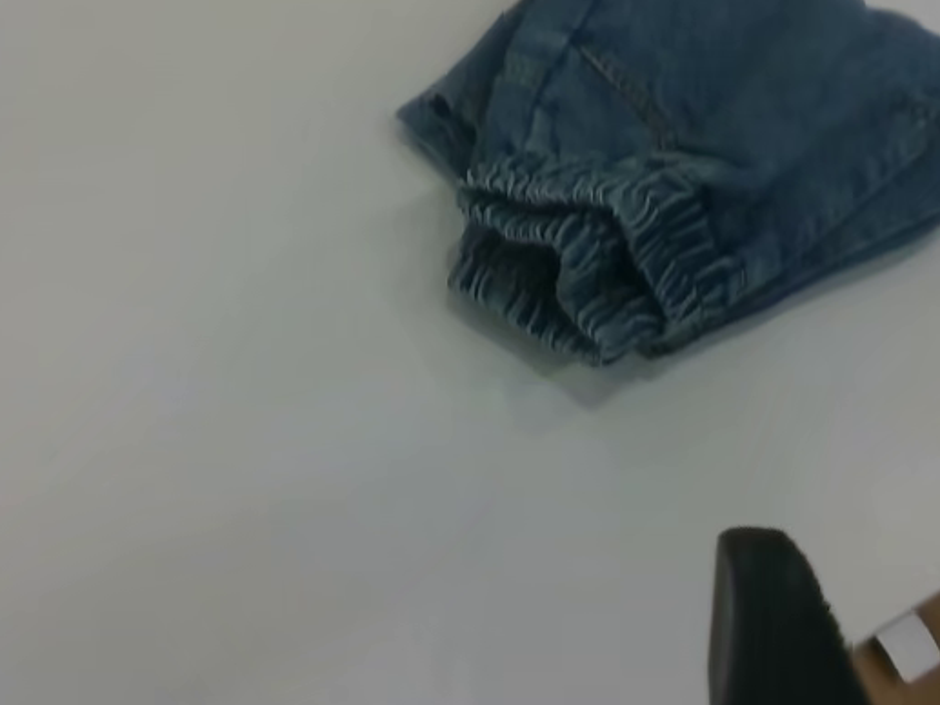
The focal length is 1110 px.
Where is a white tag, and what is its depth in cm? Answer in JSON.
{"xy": [908, 645], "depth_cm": 47.2}
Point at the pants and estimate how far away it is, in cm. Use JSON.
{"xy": [740, 77], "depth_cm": 55.2}
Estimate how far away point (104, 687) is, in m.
0.417
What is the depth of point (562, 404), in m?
0.489
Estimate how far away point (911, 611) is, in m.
0.476
